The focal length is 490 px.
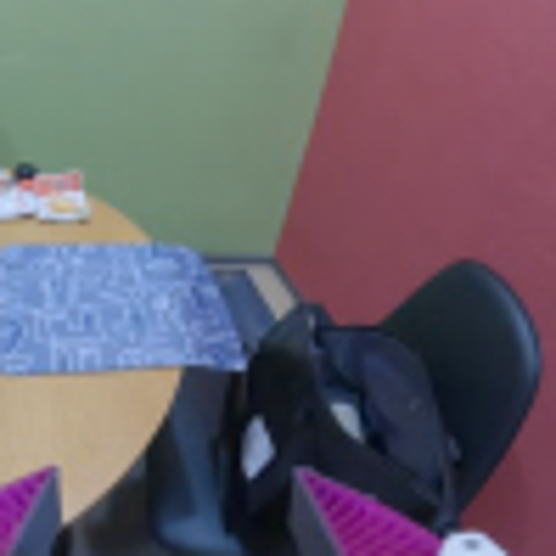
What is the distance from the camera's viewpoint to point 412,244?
4.827ft

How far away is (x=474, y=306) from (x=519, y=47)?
2.431 ft

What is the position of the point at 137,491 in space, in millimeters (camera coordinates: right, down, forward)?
(-346, 557, 1157)

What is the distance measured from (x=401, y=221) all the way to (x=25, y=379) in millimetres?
1281

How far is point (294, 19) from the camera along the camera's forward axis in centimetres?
158.6

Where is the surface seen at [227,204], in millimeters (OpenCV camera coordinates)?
(-195, -292, 1944)

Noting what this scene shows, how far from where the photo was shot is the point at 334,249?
182.6 centimetres

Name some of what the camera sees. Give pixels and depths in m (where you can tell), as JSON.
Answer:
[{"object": "blue-grey patterned mat", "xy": [120, 311], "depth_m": 0.575}, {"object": "black chair", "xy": [435, 379]}]

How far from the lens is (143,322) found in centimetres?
57.2

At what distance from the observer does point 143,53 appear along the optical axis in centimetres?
143.8

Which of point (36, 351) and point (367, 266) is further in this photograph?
point (367, 266)

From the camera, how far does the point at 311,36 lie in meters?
1.654

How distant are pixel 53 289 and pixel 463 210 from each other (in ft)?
3.614

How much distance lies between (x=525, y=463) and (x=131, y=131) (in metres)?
1.581

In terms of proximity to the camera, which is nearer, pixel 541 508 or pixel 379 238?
pixel 541 508

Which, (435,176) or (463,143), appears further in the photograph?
(435,176)

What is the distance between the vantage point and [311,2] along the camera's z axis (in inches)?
61.75

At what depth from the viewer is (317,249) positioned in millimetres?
1907
